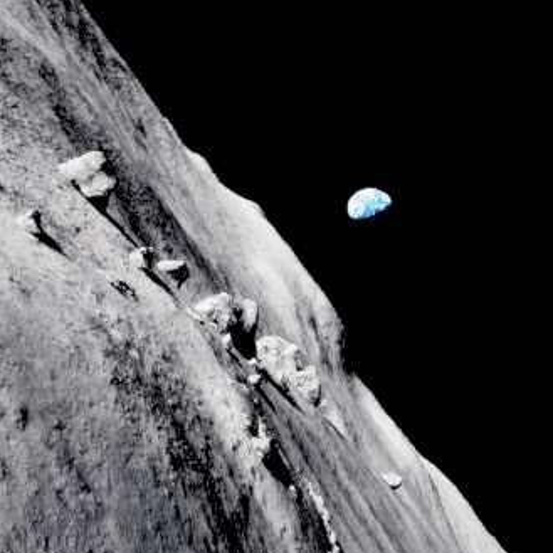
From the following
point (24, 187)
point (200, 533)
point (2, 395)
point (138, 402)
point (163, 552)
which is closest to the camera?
point (2, 395)

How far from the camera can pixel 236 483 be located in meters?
27.4

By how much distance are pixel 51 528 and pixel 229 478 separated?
17.0 m

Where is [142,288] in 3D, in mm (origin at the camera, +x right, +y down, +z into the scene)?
(-11075, 910, 47766)

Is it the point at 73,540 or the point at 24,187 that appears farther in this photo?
the point at 24,187

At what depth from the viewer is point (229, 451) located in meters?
31.0

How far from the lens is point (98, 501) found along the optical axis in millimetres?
13001

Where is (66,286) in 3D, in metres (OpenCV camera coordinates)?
(-9.75, 0.42, 27.18)

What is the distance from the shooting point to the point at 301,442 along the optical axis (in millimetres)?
68679

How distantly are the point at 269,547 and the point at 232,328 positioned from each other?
52.2m

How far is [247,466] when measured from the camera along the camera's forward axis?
31.5 m

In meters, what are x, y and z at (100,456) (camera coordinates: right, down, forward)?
(-4.43, 4.61, 14.86)

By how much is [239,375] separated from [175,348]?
60.8 feet

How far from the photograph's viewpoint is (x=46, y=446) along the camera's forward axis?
504 inches

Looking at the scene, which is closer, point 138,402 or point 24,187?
point 138,402

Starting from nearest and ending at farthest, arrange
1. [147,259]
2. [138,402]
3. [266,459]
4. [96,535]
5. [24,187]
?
[96,535], [138,402], [266,459], [24,187], [147,259]

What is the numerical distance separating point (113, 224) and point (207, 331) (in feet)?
60.9

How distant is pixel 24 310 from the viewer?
18.1 metres

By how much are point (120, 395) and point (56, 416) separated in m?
5.88

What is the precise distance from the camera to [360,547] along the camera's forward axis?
5936cm

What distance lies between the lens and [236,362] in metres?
60.6

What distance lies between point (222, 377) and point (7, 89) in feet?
156

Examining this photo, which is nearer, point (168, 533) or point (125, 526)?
point (125, 526)
